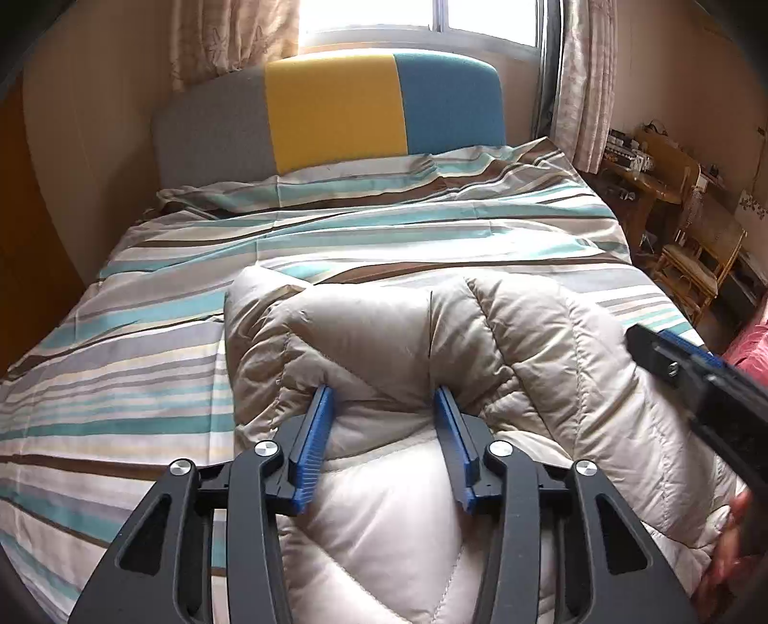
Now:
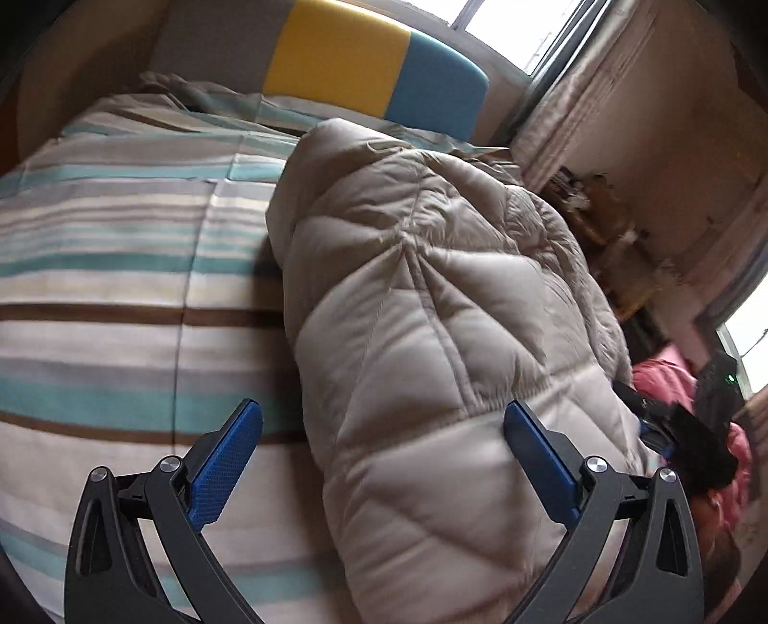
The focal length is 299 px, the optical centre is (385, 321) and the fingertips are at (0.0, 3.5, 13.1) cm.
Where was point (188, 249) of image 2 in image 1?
[206, 409]
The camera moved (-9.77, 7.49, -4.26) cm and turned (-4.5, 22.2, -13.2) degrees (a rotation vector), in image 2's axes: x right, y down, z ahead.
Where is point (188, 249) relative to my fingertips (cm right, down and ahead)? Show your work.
Match in image 1: (206, 409)
Lens distortion: too large to triangulate
Depth by eye ≈ 19.7 cm
Right of the camera ≈ -15.9 cm
Down from the camera ≈ -5.8 cm
Offset = (right, down, depth) - fingertips = (-15.9, -5.8, 19.7) - (0.0, 3.5, 13.1) = (-15.9, -9.3, 6.6) cm
If I closed now, would that point be between the fingertips? no
